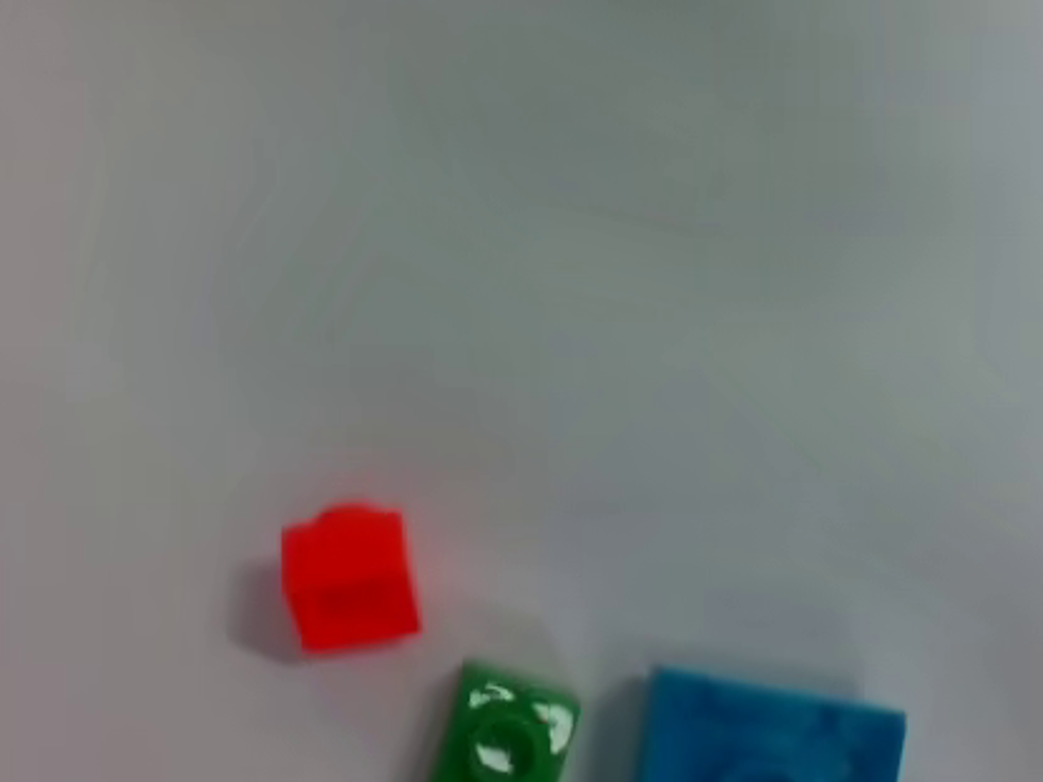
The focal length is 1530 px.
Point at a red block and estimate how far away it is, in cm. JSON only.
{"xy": [343, 564], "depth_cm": 19.1}
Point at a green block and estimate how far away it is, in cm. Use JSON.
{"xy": [506, 745], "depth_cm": 19.3}
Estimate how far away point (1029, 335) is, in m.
0.210
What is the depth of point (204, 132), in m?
0.211
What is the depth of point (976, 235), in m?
0.212
